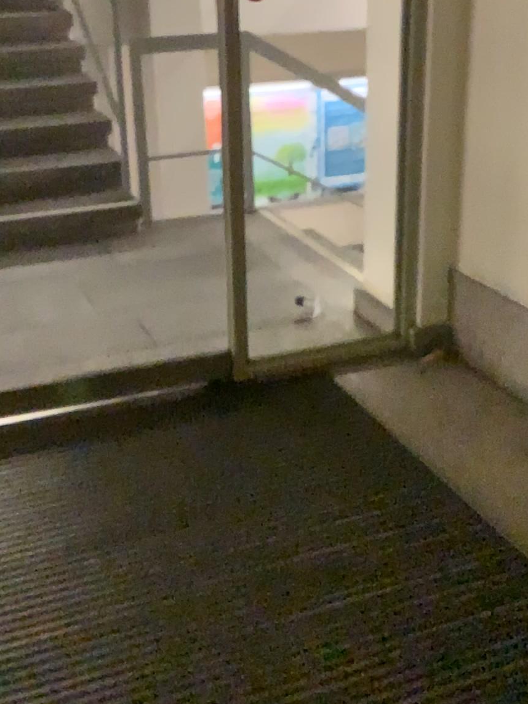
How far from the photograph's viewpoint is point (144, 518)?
262cm

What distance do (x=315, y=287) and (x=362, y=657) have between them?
2223 mm

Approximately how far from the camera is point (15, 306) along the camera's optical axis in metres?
4.08

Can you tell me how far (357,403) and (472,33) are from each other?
4.05 ft

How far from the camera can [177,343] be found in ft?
12.3

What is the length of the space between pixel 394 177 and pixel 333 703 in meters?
1.88

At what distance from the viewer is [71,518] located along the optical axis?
263cm

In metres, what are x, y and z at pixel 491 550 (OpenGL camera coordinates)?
(0.55, -0.48, -2.46)

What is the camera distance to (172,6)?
4809mm

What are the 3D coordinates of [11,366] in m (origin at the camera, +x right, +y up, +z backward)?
(-0.88, -0.05, -3.48)

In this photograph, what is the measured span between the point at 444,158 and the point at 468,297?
1.60 ft

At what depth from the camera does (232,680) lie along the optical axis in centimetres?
209

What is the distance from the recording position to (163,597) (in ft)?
7.66

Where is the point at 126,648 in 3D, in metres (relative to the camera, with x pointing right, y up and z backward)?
(-0.29, -0.62, -2.18)

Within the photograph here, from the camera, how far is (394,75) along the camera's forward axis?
3247 millimetres

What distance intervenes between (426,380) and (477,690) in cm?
144

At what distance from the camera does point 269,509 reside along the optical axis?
8.71 ft
